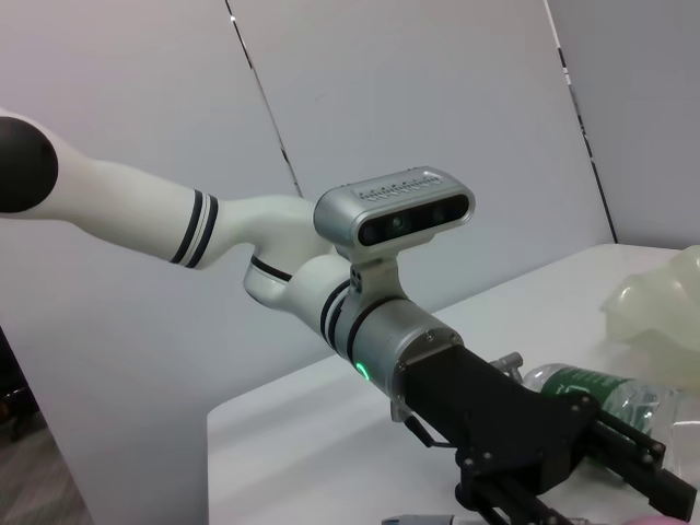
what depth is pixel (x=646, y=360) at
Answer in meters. 0.568 meters
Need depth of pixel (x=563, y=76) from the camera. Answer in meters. 0.911 meters
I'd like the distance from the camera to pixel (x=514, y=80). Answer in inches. 35.4 inches
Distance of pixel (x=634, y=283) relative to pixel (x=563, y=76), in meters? 0.427 meters
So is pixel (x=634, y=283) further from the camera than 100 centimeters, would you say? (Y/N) N
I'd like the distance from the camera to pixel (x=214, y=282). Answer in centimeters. 86.3 centimeters
